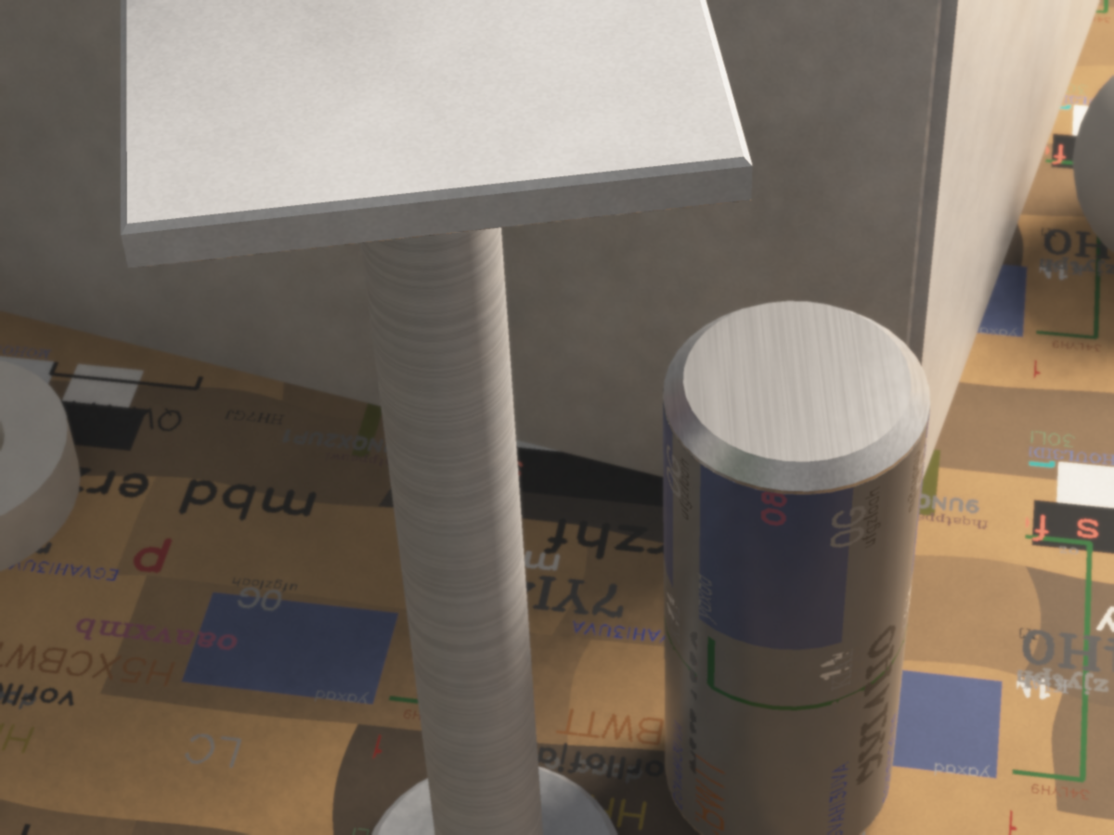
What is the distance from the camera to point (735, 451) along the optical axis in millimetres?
471

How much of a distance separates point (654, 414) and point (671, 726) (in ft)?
0.35

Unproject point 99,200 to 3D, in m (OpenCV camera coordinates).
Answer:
(-0.122, -0.058, 0.653)

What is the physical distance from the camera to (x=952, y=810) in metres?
0.57

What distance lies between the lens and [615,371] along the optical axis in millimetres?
626

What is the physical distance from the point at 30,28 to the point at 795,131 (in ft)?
0.66

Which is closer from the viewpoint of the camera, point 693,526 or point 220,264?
point 693,526

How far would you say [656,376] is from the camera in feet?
2.04

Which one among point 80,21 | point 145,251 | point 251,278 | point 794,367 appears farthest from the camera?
point 251,278

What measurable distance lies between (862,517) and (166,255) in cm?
19.0

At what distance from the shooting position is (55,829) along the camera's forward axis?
57.6 centimetres

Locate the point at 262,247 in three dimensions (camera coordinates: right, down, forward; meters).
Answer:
(-0.040, -0.023, 0.331)

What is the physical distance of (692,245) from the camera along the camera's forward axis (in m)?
0.58

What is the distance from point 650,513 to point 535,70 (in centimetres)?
30.4

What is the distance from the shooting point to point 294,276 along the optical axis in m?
0.65

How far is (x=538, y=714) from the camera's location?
0.59m

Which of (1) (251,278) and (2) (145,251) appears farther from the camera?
(1) (251,278)

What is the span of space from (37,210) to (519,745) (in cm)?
24.0

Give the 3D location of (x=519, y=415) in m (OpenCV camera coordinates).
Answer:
(-0.010, -0.001, 0.652)

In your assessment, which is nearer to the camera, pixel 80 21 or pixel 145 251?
pixel 145 251

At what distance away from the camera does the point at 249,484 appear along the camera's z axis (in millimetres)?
652

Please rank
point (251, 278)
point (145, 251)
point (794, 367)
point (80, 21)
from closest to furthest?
point (145, 251)
point (794, 367)
point (80, 21)
point (251, 278)

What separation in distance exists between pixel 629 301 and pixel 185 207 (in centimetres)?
28.7
